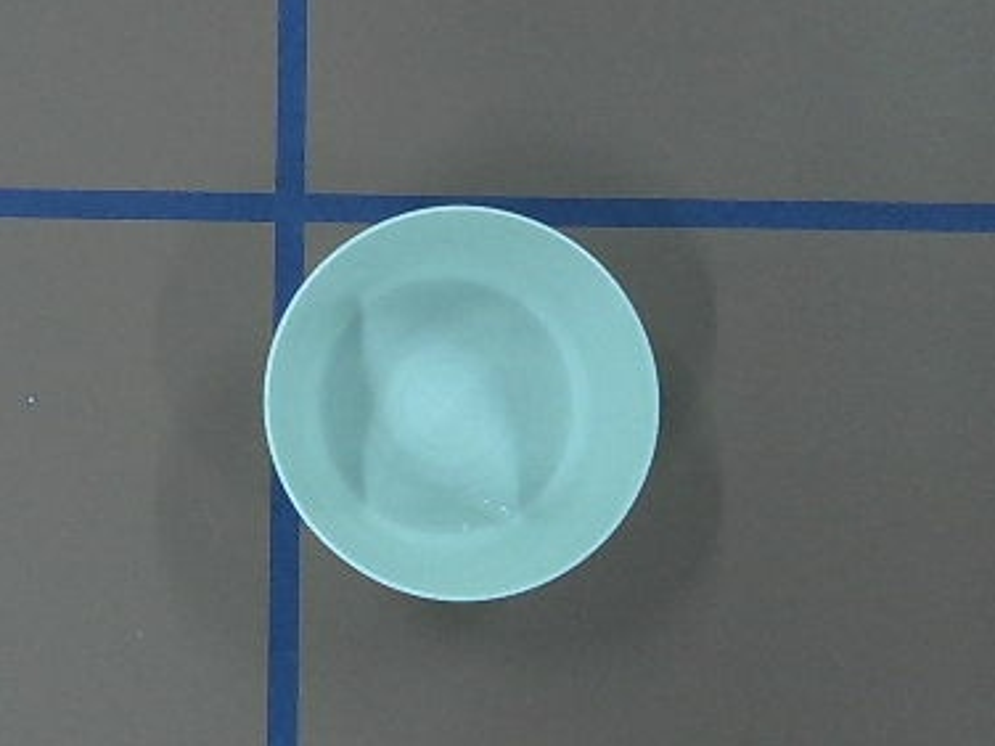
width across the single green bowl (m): 0.121
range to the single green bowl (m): 0.416
